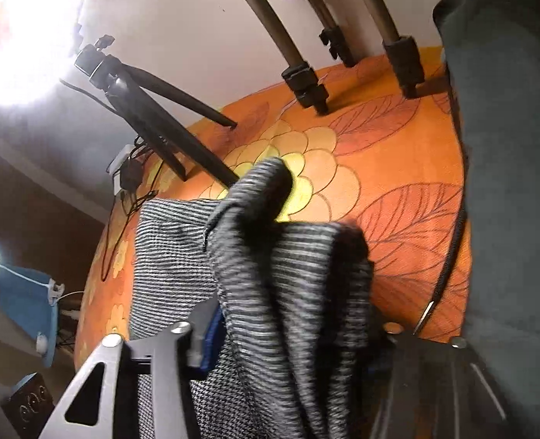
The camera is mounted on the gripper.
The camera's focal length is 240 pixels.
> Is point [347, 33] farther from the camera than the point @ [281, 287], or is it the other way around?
Point [347, 33] is further.
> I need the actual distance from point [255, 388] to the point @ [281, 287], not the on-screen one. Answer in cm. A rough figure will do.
Roughly 4 centimeters.
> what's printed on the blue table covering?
It's orange, with leaves and flowers.
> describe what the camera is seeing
A gripper is at a bunched-up grey textured cloth on an orange surface with a leaf and flower print, with tripod-like legs and cables behind it.
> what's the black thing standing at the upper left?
looks like a small tripod
